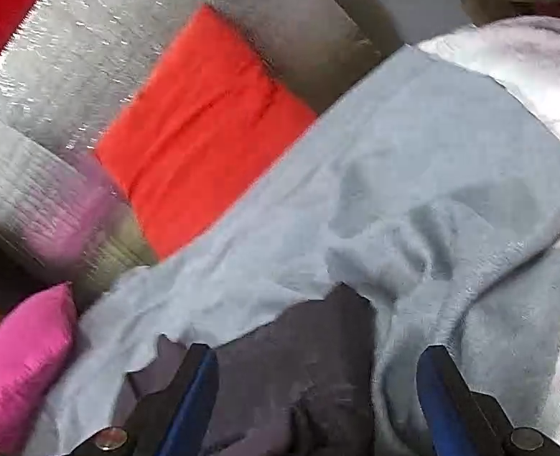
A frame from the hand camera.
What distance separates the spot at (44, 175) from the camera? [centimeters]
~96.7 centimeters
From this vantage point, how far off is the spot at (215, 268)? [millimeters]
~591 millimeters
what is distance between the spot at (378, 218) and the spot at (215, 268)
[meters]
~0.318 meters
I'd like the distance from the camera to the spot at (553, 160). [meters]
~0.240 meters
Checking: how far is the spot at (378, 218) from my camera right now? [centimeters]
~32.4 centimeters
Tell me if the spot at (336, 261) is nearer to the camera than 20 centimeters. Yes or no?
no
